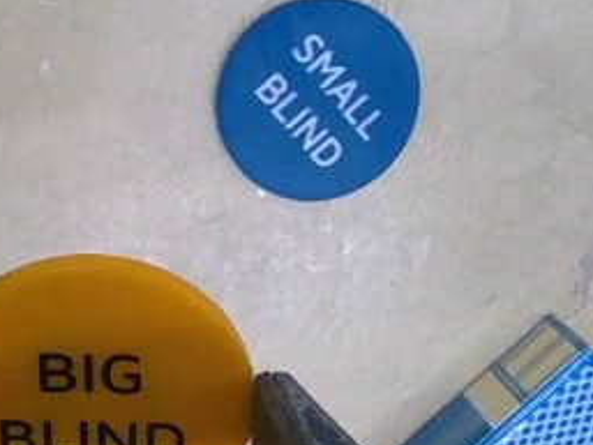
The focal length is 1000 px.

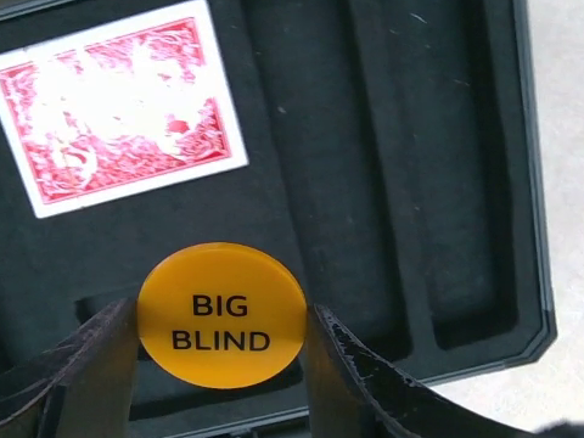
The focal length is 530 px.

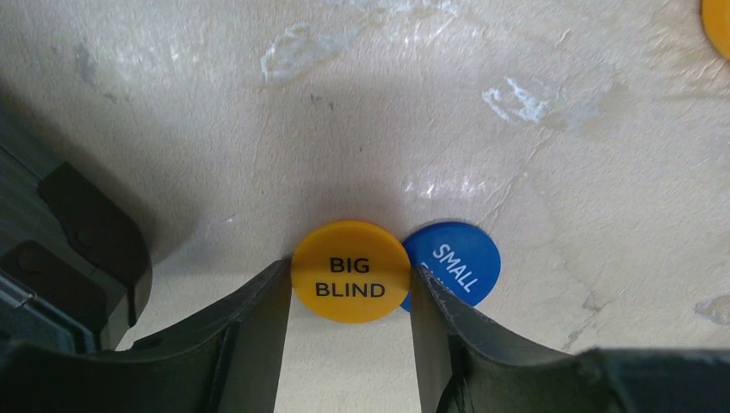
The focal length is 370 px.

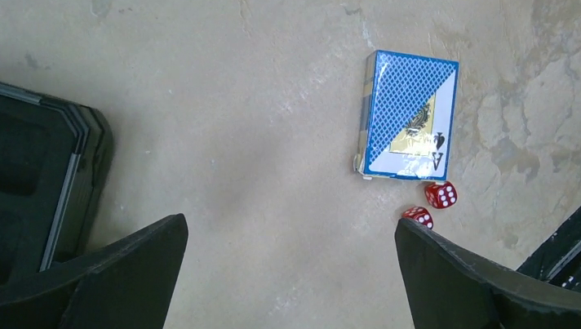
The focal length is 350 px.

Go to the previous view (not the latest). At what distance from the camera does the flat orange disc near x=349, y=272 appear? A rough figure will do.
15 centimetres
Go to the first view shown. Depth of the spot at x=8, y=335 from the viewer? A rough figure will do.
14 centimetres
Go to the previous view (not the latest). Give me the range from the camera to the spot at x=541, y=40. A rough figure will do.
12 centimetres
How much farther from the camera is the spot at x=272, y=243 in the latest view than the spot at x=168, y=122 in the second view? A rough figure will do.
7 centimetres
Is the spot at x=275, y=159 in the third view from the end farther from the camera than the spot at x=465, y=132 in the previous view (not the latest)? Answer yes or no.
yes
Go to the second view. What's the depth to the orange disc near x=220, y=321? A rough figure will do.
14 centimetres
